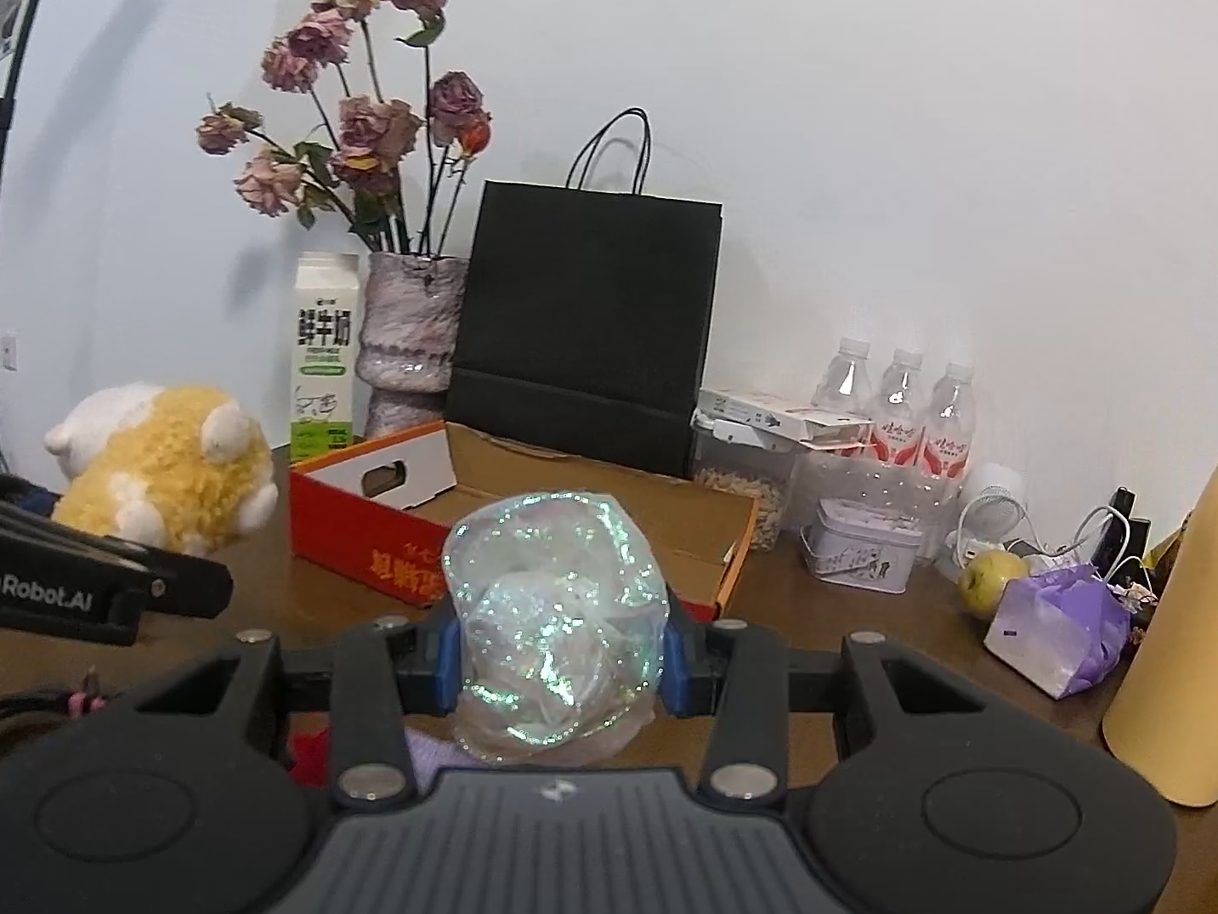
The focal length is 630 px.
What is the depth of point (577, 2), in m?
0.631
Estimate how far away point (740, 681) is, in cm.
8.0
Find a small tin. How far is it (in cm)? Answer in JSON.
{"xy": [862, 557], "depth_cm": 54.0}
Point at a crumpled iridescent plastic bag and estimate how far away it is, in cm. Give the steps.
Location: (556, 599)
Opposite edges: (459, 634), (667, 622)
Size in the image = sqrt((667 - 459)^2 + (634 - 622)^2) = 208 px
Physical size ≈ 3.8 cm
Depth = focal length * physical size / size in the image = 630 * 3.8 / 208 = 11.5 cm
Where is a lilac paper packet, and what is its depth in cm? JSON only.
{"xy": [1057, 625], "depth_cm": 37.3}
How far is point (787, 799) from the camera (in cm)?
5.5
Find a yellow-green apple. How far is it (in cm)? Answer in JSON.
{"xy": [989, 578], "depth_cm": 46.8}
